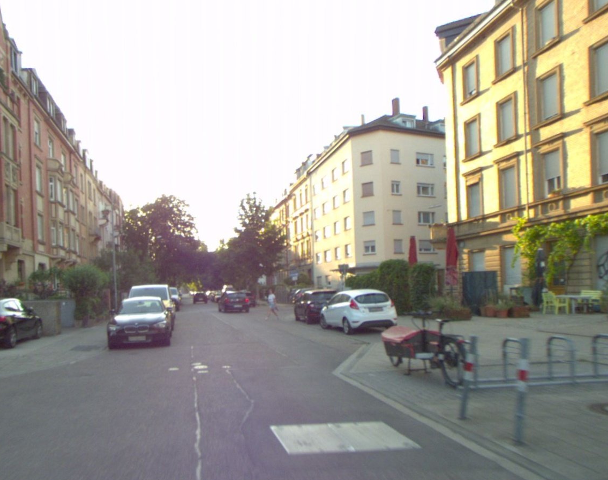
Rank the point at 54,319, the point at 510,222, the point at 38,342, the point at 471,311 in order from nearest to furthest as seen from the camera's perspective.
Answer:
the point at 38,342, the point at 54,319, the point at 471,311, the point at 510,222

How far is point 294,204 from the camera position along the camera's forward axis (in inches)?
2921

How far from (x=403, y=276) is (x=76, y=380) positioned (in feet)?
57.3

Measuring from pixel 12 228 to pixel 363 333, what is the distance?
1906 cm

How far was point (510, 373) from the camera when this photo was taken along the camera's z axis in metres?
9.21

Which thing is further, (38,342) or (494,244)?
(494,244)

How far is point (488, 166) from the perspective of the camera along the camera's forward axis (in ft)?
97.5

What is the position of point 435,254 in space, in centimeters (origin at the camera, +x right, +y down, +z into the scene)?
(1229, 174, 5174)

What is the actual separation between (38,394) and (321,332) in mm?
12182

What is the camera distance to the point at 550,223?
82.4 feet

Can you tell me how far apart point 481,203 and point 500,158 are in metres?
2.99

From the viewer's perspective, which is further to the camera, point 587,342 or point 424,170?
point 424,170

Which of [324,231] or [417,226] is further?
[324,231]

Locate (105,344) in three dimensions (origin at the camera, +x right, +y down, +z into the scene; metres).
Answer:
(-6.46, 3.35, 14.59)

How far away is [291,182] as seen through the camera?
77457mm

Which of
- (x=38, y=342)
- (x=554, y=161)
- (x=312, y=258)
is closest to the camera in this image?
(x=38, y=342)

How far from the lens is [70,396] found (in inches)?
281

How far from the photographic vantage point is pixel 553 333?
49.3 ft

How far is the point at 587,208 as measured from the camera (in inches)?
913

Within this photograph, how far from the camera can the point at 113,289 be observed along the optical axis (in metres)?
27.0

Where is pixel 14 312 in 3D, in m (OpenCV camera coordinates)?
(-8.62, 2.10, 13.00)

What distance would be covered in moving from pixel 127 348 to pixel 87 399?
6.87 meters

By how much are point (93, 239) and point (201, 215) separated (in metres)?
17.2
